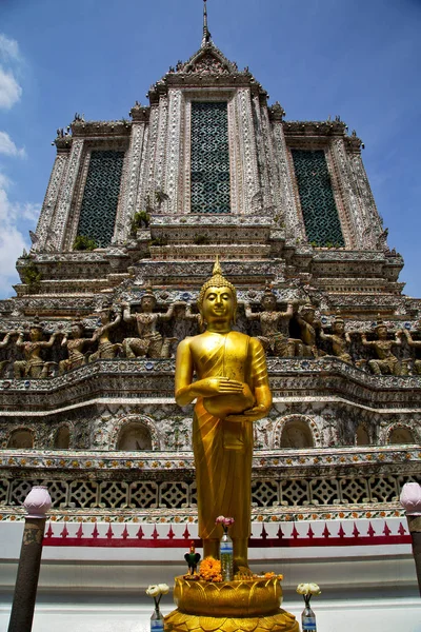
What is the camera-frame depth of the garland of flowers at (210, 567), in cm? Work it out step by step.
Opposite edges: (210, 556), (210, 581)
True size parallel to the image plane ≈ 19.4 cm
Size in pixels = 581 − 556 = 25 px
Focal length ≈ 500 px
Distance = focal length × true size ÷ size in pixels = 500 × 19.4 ÷ 25 = 388.0 cm
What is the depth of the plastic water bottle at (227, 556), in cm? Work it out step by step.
Opposite edges: (226, 532), (225, 581)
True size parallel to the image plane ≈ 37.9 cm
Size in pixels = √((226 − 225)² + (581 − 532)²) = 49 px
Distance = focal length × true size ÷ size in pixels = 500 × 37.9 ÷ 49 = 386.7 cm
